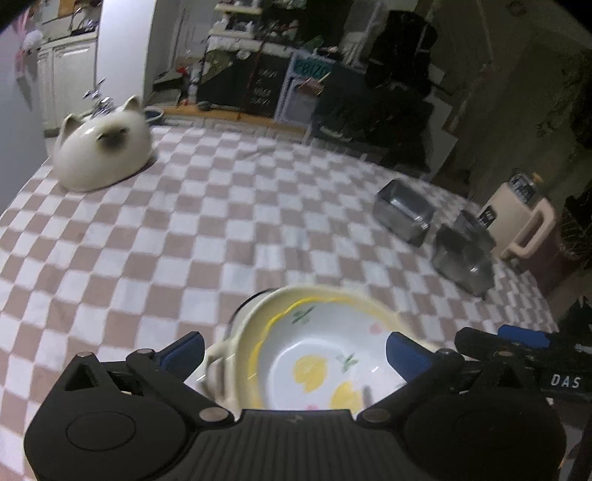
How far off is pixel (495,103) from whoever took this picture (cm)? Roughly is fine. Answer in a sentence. The depth of pixel (495,103) is 178 centimetres.
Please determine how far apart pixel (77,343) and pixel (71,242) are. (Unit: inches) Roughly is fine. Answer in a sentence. The segment joining pixel (77,343) and pixel (71,242) has a length of 6 inches.
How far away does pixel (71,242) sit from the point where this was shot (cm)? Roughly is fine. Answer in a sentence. Along the camera's viewing axis, pixel (71,242) is 26 centimetres out.
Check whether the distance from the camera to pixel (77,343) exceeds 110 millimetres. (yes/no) yes
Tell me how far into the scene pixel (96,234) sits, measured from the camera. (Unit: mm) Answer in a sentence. The z-distance from the camera to pixel (96,234) is 280 millimetres.
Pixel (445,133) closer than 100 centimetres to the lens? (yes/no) no
